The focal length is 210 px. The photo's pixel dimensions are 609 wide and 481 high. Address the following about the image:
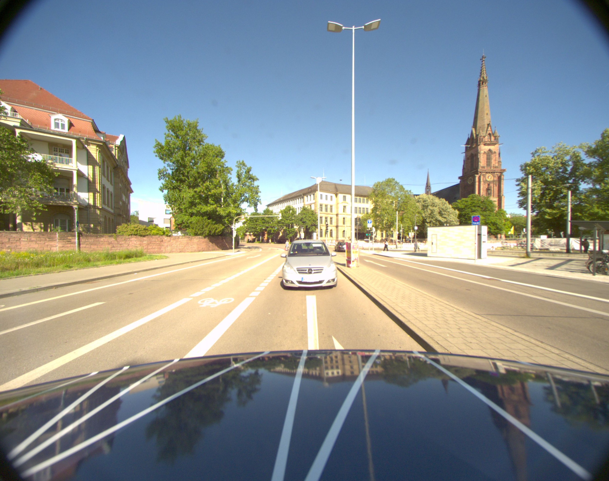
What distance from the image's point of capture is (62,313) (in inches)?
215

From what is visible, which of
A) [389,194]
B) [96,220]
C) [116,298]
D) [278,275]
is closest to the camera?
[116,298]

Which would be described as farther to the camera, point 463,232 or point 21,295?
point 463,232

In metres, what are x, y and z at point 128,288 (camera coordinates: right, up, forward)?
(-6.90, -1.77, 8.35)

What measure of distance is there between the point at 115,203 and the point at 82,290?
42104 mm

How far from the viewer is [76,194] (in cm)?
2669

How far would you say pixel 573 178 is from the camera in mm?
40123

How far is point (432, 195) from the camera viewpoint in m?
68.2

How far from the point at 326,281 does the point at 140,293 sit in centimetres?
646

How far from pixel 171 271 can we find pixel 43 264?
6.11 metres

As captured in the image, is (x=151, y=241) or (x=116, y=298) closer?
(x=116, y=298)

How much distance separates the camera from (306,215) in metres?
67.4

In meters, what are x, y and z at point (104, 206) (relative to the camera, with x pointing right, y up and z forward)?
(-30.70, 5.63, 32.64)

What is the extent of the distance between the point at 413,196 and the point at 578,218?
31.1m

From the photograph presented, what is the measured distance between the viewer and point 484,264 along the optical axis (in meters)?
14.6

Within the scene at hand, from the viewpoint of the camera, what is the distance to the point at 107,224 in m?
34.0

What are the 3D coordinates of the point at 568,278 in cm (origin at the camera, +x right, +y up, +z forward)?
(1162, -157, 946)

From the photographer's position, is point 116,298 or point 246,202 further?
point 246,202

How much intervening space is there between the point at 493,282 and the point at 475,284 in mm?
1284

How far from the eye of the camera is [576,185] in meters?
40.7

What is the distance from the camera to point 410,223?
201 feet

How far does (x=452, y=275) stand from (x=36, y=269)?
69.4 feet

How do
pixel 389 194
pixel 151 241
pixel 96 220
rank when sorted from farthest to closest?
pixel 389 194 → pixel 96 220 → pixel 151 241
